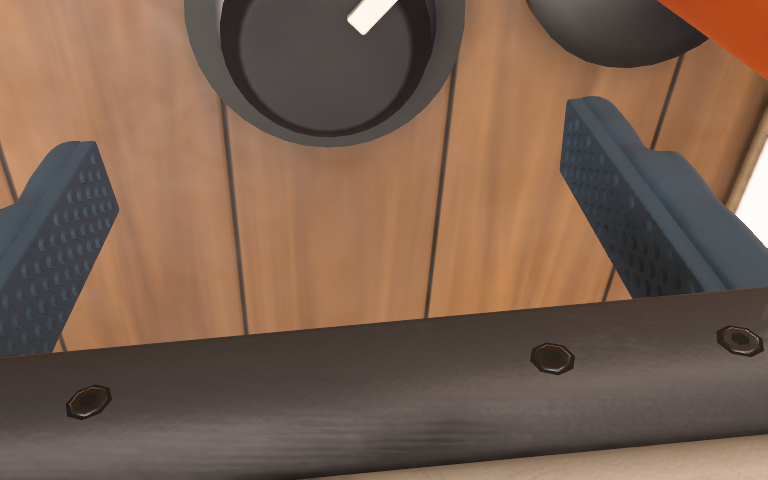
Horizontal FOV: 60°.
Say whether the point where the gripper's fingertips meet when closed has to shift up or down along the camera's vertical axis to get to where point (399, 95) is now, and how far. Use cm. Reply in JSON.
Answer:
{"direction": "up", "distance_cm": 3.2}

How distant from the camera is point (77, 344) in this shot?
0.365 meters

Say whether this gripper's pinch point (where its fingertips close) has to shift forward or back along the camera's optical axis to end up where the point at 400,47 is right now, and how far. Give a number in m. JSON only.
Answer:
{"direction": "forward", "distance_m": 0.067}

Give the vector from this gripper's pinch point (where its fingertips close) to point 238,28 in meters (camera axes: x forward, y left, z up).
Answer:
(0.061, 0.037, 0.051)

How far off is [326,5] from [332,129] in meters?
0.045

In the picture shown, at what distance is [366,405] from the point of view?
69 mm

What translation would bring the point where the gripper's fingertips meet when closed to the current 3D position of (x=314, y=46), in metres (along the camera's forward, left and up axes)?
(0.065, 0.012, 0.046)

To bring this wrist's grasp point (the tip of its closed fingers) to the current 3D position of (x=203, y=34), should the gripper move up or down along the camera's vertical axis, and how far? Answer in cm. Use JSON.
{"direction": "up", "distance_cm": 5.9}

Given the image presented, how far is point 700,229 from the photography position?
11.0 centimetres

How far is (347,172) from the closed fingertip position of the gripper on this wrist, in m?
0.152

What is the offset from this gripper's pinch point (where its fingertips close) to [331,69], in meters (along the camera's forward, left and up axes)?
(0.070, 0.007, 0.039)

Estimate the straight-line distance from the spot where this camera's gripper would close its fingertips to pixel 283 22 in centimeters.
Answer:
8.2

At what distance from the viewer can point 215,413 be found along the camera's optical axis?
69mm

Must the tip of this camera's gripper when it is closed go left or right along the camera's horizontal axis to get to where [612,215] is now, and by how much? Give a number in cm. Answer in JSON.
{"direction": "right", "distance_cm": 5.8}

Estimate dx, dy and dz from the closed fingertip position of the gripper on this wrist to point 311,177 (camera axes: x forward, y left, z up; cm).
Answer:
(15.1, 2.3, 0.9)

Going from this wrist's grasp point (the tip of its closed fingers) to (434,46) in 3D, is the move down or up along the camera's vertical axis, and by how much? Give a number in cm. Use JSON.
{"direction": "up", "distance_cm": 5.7}

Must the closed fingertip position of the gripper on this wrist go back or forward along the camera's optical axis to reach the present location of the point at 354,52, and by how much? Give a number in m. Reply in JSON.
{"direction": "forward", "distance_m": 0.067}

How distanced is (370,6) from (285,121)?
0.173ft

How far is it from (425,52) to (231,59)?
6.9 cm

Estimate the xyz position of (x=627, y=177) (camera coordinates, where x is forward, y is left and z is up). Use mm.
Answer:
(127, -47, 12)
